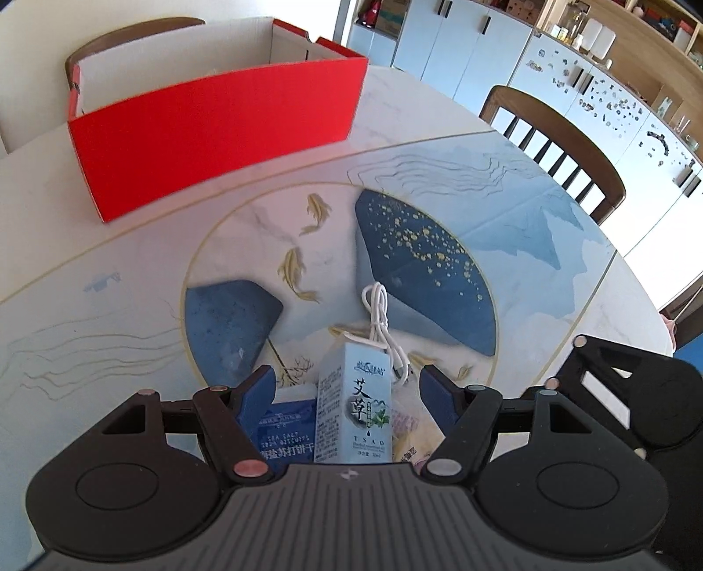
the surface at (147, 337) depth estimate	0.191 m.
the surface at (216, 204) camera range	0.265 m.
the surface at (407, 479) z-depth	0.056 m.
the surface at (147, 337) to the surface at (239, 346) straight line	0.066 m.
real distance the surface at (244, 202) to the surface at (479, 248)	0.224 m.
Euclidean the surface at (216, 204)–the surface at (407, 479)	0.269 m.
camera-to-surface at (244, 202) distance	0.272 m.
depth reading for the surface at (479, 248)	0.301 m.
